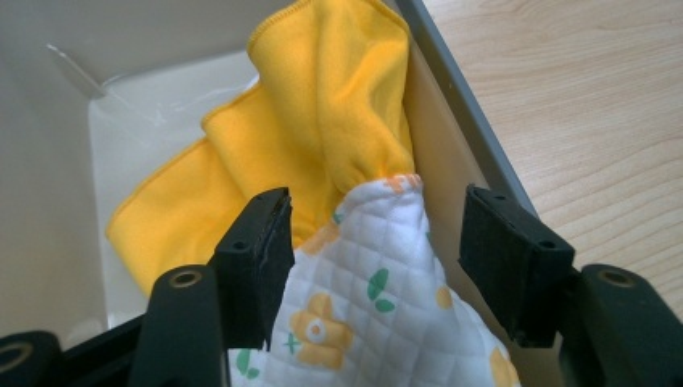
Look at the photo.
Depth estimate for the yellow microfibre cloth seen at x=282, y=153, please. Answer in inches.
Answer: 6.1 in
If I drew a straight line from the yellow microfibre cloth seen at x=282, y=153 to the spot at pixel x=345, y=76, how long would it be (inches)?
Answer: 2.0 in
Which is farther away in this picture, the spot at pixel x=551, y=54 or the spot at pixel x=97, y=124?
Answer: the spot at pixel x=551, y=54
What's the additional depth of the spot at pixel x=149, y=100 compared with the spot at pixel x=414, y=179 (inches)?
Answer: 4.3 in
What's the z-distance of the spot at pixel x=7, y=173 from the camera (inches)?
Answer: 5.9 in
